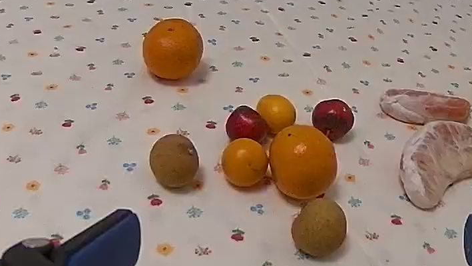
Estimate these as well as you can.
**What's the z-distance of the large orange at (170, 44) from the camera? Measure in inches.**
It's roughly 12.5 in from the lens.

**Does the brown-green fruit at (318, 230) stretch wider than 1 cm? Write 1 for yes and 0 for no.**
1

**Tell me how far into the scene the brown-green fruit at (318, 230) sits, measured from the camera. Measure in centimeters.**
That's 22.8 cm.

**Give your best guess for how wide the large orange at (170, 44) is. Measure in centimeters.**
It measures about 4.1 cm.

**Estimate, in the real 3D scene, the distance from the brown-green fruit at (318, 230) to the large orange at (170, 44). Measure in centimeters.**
I'd say 16.3 cm.

